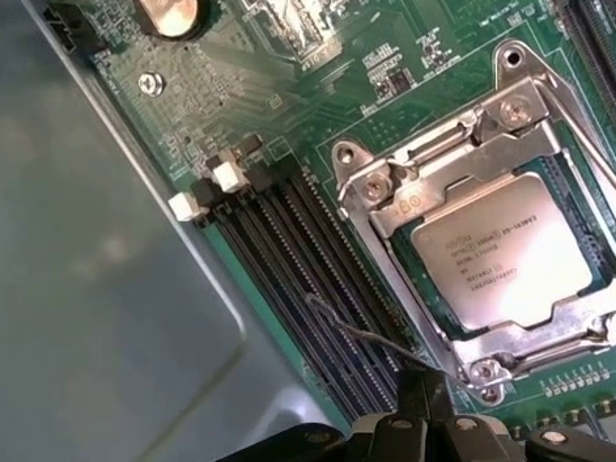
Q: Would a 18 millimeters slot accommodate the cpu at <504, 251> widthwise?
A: no
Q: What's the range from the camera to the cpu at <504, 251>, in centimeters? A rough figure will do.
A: 15 centimeters
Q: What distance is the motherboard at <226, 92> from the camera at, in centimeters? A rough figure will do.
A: 16 centimeters
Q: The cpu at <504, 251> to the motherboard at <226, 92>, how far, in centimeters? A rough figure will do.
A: 10 centimeters
